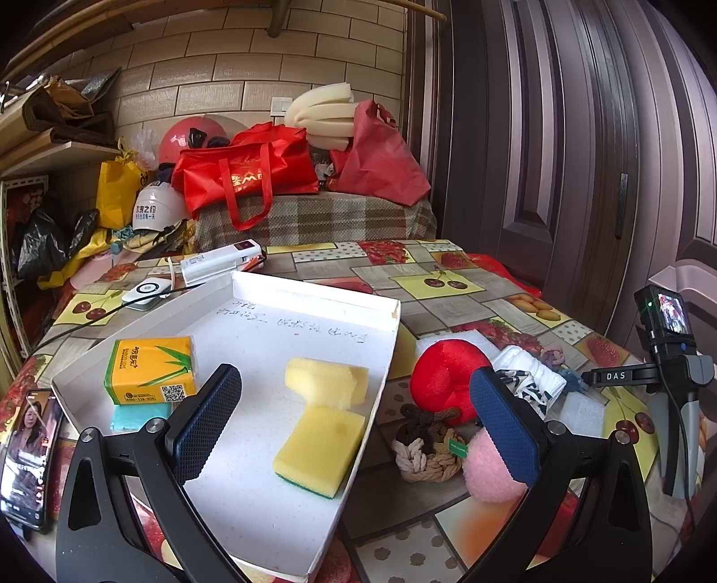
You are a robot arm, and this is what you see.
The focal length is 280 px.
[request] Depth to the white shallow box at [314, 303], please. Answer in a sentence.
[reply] The image puts the white shallow box at [314, 303] at a depth of 13.9 inches.
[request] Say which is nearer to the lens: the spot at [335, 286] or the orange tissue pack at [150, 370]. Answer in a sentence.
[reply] Weighing the spot at [335, 286] against the orange tissue pack at [150, 370] for camera distance, the nearer is the orange tissue pack at [150, 370].
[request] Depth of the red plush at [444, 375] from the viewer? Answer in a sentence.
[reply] From where the picture was taken, the red plush at [444, 375] is about 7.5 inches away.
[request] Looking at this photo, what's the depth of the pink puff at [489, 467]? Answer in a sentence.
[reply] Along the camera's viewing axis, the pink puff at [489, 467] is 4.9 inches out.
